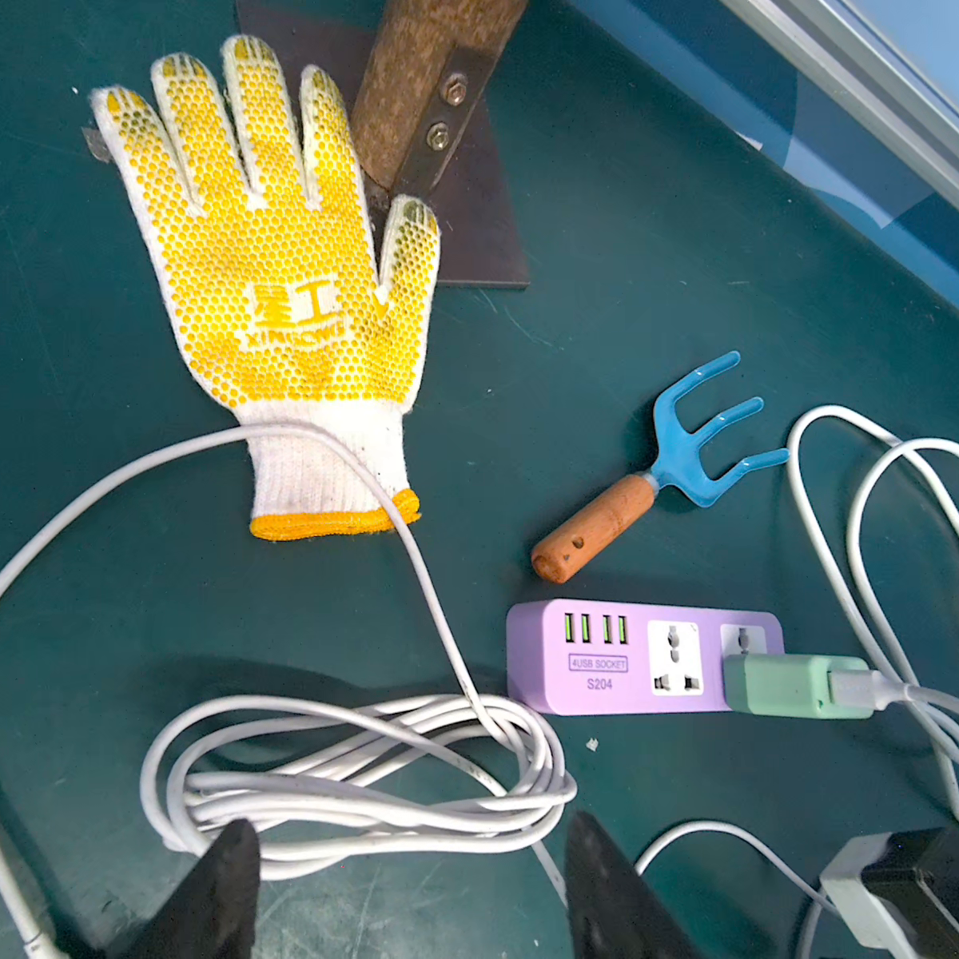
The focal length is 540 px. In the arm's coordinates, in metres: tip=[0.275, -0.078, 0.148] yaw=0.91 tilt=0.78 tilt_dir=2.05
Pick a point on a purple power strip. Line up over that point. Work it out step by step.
Purple power strip: pixel (594, 657)
Where the gripper would land: (286, 731)
Offset right in the image: about 0.132 m
Offset up in the image: about 0.026 m
Image right, in the arm's axes = (cos(yaw), sin(yaw)) = (cos(0.91), sin(0.91)) = (0.614, 0.790)
Image up, in the arm's axes = (-sin(yaw), cos(yaw)) = (-0.790, 0.614)
Move = offset right * image right + offset up * image up = 0.132 * (0.614, 0.790) + 0.026 * (-0.790, 0.614) = (0.061, 0.120) m
Goal = tip + move = (0.275, -0.078) + (0.061, 0.120) = (0.336, 0.042) m
Distance to move = sqrt(0.061^2 + 0.120^2) = 0.135 m
Lined up to begin with (within 0.02 m)? 0.135 >= 0.02, so no
